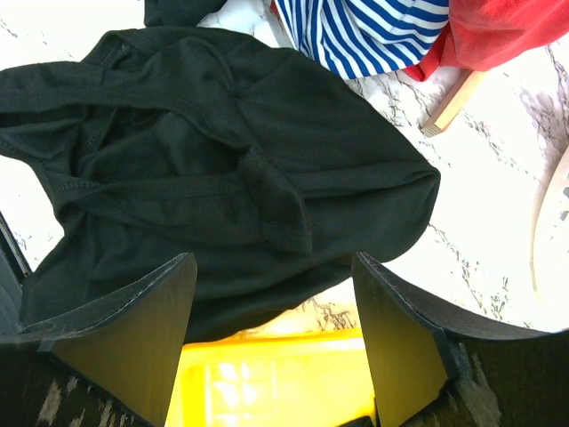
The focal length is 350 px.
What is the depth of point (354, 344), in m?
0.241
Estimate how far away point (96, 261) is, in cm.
25.7
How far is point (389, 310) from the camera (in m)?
0.095
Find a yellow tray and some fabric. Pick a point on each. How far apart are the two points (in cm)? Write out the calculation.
Yellow tray: at (300, 380), depth ≈ 29.3 cm
Fabric: at (208, 142), depth ≈ 23.1 cm
Difference in the image plane ≈ 19.8 cm
Depth difference = 29.3 − 23.1 = 6.2 cm
Distance = √(difference in the image plane² + depth difference²) = √(19.8² + 6.2²) = 20.7 cm
